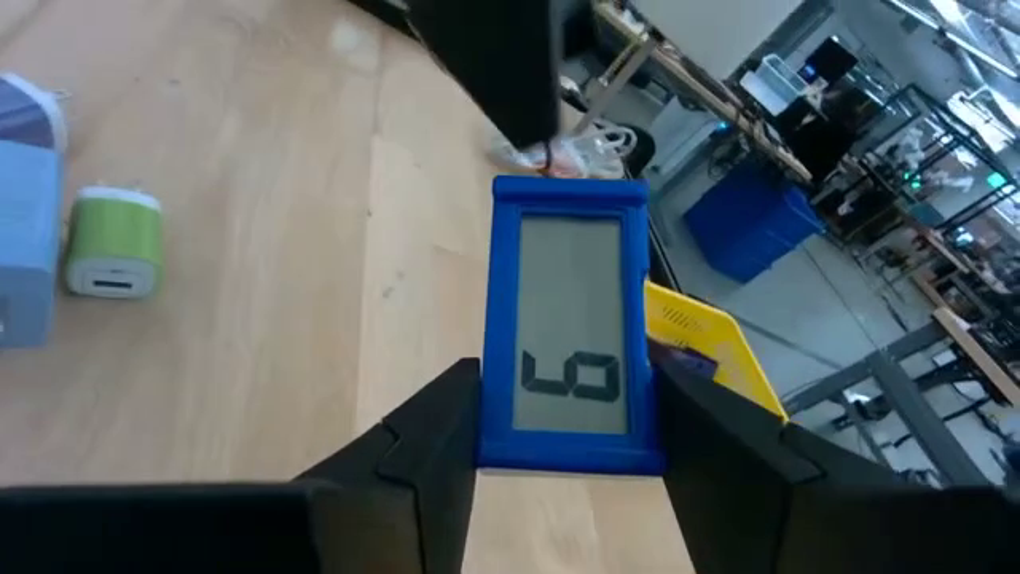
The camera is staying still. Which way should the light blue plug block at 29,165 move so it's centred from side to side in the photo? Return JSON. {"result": "right"}
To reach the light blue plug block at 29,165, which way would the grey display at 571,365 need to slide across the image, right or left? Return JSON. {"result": "left"}
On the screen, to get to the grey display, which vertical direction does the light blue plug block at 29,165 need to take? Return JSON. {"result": "down"}
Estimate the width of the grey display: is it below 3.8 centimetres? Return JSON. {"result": true}
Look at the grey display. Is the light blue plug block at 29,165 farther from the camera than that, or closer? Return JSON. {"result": "farther"}
